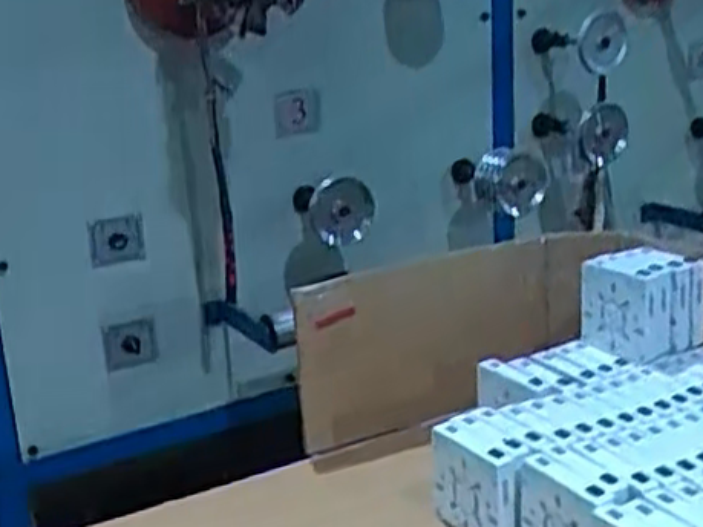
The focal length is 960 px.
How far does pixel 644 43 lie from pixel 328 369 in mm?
1041

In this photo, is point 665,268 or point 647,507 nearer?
point 647,507

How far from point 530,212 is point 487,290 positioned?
731 mm

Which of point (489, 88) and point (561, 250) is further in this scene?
point (489, 88)

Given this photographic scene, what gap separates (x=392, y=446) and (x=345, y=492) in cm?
11.1

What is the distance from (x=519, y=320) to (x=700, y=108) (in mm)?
1182

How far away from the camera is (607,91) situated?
68.20 inches

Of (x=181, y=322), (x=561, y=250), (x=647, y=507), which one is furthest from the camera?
(x=181, y=322)

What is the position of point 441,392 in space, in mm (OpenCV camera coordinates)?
(103, 148, 1104)

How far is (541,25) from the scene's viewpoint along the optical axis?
5.571ft

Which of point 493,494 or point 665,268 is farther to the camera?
point 665,268

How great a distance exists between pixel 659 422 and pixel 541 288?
0.269 meters

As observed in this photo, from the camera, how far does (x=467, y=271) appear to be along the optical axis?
0.980m

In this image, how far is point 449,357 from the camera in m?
1.066

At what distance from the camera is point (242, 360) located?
1.595 metres

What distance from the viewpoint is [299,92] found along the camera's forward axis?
1.535m

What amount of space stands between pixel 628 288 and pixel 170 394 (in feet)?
3.151

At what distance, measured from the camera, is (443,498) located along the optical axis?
83.3cm

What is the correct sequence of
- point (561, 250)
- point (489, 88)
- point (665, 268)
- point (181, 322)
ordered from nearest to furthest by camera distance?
point (665, 268), point (561, 250), point (181, 322), point (489, 88)

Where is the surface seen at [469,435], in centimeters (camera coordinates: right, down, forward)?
(9.9, 14.4, 80.8)

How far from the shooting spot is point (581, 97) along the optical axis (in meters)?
1.725

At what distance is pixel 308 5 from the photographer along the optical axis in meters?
1.260

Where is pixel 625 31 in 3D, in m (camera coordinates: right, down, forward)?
(0.481, -0.407, 1.692)
